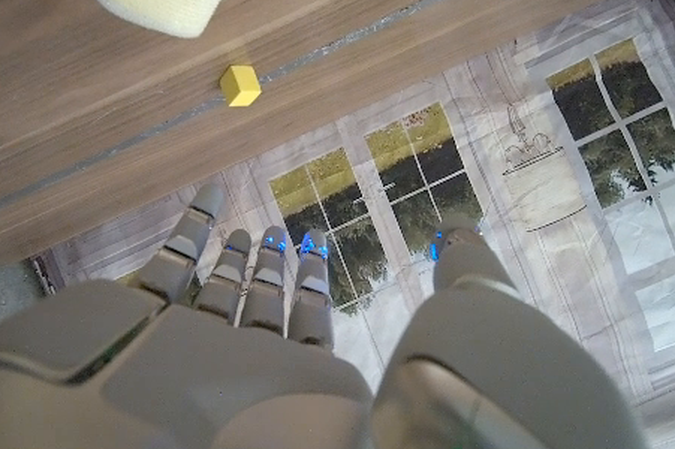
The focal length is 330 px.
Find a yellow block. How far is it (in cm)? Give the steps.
Location: (240, 80)
Edges: (220, 86), (259, 86)
Span in the image = 259 - 220 = 39 px
Actual span ≈ 3.8 cm
Depth = focal length * actual span / span in the image = 330 * 3.8 / 39 = 32.2 cm
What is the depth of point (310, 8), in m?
0.28
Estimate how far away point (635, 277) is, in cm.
59.9
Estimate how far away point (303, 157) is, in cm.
62.7
